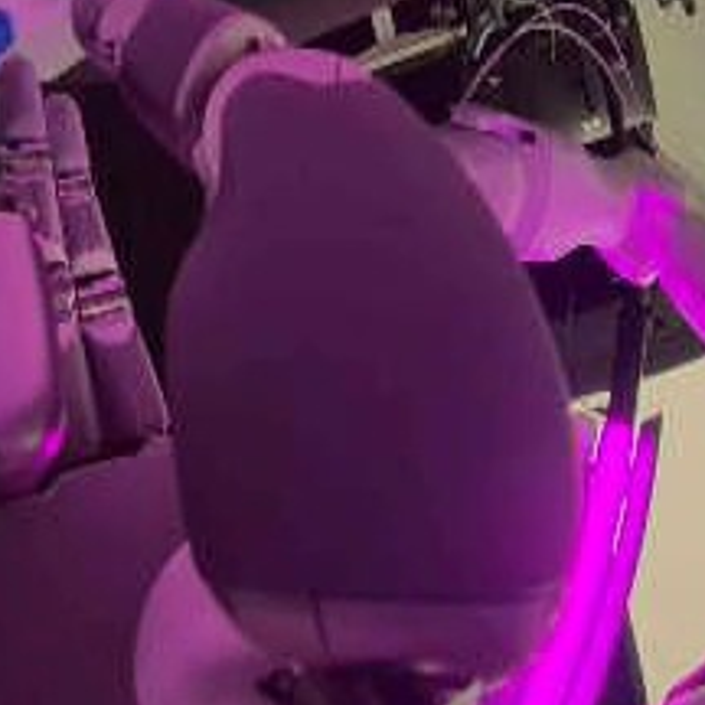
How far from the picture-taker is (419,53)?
145.4 cm

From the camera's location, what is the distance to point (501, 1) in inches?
44.58

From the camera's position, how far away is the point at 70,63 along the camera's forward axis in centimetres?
27.5

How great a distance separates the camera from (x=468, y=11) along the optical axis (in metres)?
1.346
